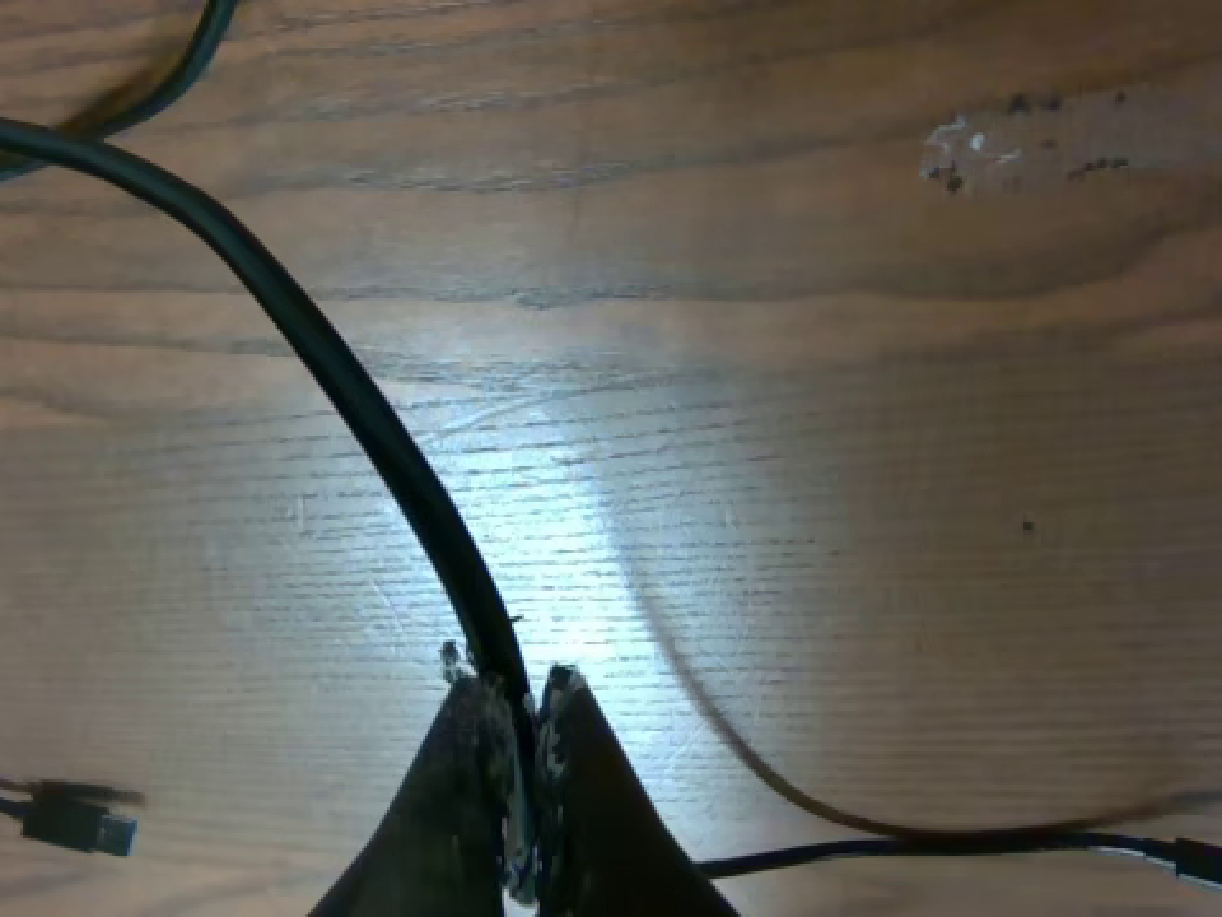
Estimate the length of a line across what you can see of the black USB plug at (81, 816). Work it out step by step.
Real size ≈ 2.2 cm
Opposite edges: (73, 849), (89, 788)
Size in pixels = √((89 − 73)² + (849 − 788)²) = 63 px
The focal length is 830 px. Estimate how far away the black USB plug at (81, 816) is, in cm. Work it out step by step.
Depth = focal length × real size / size in pixels = 830 × 2.2 / 63 = 29.0 cm
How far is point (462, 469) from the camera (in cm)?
21.1
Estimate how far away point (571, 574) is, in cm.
22.1
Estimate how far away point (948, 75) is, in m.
0.157
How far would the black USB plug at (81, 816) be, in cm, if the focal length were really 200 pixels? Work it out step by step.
Depth = focal length × real size / size in pixels = 200 × 2.2 / 63 = 7.0 cm
